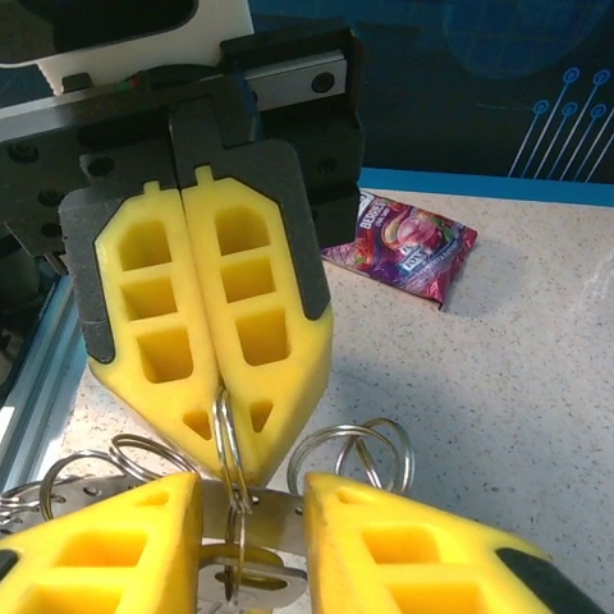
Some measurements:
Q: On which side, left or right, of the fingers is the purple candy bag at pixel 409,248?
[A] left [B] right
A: [B]
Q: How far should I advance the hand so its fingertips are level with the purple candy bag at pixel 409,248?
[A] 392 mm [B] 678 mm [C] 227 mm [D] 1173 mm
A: [A]
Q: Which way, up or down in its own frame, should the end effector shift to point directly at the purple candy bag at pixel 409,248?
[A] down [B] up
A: [A]
